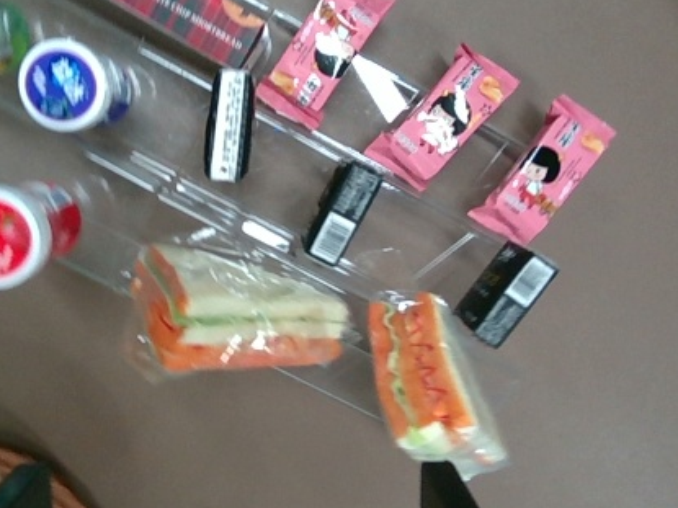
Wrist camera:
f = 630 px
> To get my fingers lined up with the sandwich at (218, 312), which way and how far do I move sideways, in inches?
Probably 1.0in to the left.
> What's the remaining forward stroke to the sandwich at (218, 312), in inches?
That'd be 7.3in.
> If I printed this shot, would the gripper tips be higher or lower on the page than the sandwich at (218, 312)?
The gripper tips are lower in the shot.
